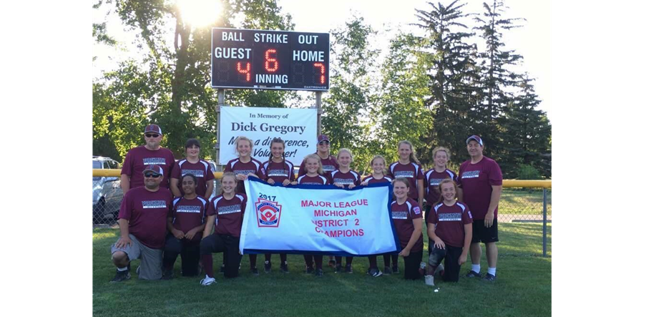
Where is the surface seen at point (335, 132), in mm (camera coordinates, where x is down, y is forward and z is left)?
(-948, 19193, -263)

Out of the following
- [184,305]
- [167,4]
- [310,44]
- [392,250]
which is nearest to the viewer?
[184,305]

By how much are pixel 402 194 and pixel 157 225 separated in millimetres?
3139

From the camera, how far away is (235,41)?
32.2 feet

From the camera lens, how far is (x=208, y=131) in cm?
2050

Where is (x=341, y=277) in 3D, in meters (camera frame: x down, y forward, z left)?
(1.54, 6.76, -0.18)

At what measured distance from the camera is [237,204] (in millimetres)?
6780

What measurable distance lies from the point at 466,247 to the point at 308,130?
481cm

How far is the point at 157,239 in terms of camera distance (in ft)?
21.3

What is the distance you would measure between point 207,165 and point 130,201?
47.1 inches

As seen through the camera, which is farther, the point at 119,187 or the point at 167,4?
the point at 167,4

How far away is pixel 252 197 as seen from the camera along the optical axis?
6.83 meters

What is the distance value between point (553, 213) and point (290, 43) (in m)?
7.22

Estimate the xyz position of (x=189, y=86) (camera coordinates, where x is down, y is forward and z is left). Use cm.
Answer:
(-284, 2066, 549)

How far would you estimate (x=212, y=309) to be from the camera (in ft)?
16.7

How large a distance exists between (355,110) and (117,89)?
9.50 m

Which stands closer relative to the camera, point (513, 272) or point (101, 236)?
point (513, 272)

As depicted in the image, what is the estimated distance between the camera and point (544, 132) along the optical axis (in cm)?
4072

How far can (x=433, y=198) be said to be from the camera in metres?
7.20

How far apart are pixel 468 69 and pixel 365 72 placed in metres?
26.8

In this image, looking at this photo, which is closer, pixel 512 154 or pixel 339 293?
pixel 339 293

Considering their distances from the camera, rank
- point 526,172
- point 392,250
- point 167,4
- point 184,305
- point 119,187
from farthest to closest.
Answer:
point 526,172, point 167,4, point 119,187, point 392,250, point 184,305

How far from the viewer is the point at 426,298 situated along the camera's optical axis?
5.63m
